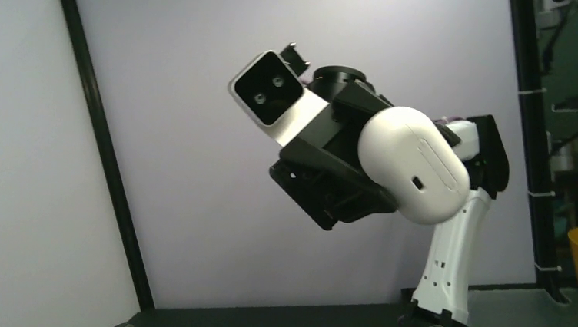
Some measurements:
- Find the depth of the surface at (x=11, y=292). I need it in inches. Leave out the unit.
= 25.8
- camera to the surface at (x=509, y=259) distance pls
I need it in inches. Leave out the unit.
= 29.2
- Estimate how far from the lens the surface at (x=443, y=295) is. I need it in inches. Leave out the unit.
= 18.1
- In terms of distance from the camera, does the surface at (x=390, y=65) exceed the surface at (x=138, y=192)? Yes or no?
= no
